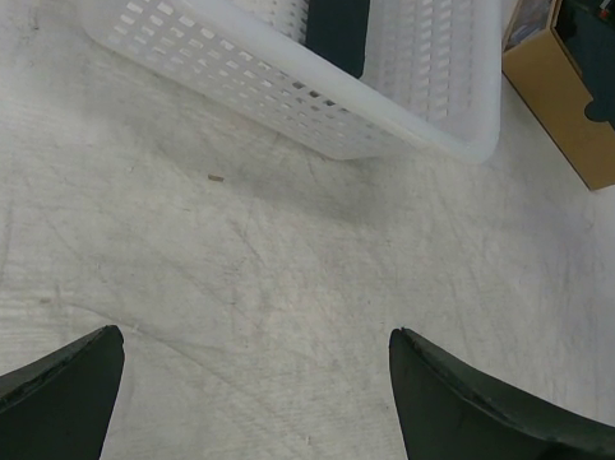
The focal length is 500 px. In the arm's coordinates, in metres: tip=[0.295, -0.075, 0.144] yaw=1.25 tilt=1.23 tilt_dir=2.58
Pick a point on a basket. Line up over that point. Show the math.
Basket: at (216, 31)
Going straight down, the gripper lands at: (123, 369)
Error right in the picture ≈ -0.004 m
Error up in the picture ≈ 0.133 m
Picture right, in the arm's axes = (cos(yaw), sin(yaw)) = (cos(1.25), sin(1.25)) = (0.315, 0.949)
Picture up, in the arm's axes = (-sin(yaw), cos(yaw)) = (-0.949, 0.315)
Move = error right × picture right + error up × picture up = -0.004 × (0.315, 0.949) + 0.133 × (-0.949, 0.315) = (-0.127, 0.038) m
Target = tip + move = (0.295, -0.075) + (-0.127, 0.038) = (0.168, -0.037) m
Distance to move = √((-0.127)² + 0.038²) = 0.133 m
Lined up to begin with (within 0.02 m)? 0.133 ≥ 0.02, so no
